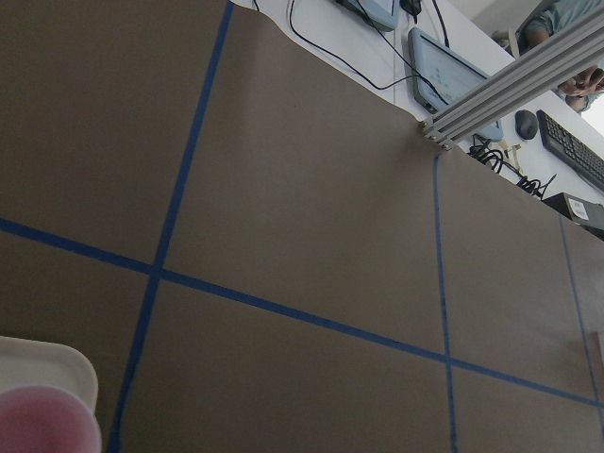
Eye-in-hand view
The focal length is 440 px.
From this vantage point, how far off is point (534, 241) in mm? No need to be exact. 847 millimetres
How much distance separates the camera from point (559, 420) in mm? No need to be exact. 687 millimetres
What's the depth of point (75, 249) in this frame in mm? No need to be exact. 377 millimetres
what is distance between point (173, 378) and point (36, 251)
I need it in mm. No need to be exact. 157 millimetres
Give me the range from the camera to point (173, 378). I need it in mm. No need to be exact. 386 millimetres
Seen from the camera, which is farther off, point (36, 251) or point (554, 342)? point (554, 342)
